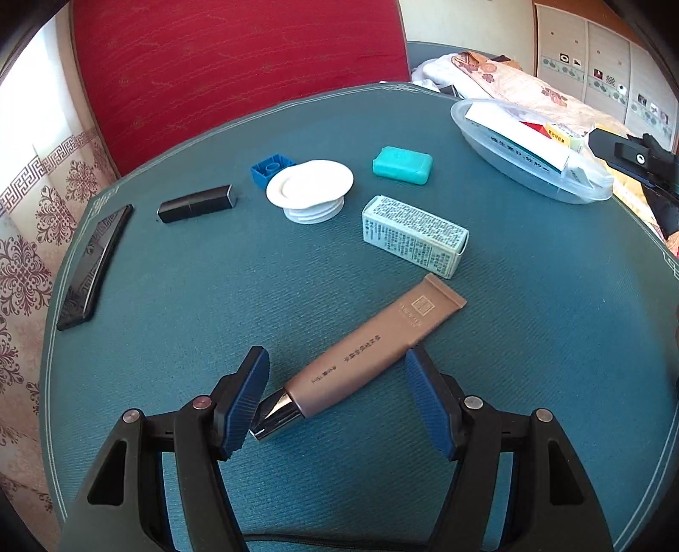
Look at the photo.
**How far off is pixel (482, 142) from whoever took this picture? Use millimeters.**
189 mm

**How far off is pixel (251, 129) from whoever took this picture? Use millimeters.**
351 mm

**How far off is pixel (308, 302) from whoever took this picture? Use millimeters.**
149 mm

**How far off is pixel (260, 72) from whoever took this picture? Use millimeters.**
862 mm

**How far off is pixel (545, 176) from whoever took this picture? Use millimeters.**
155 mm

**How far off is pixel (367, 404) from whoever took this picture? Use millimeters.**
111 mm

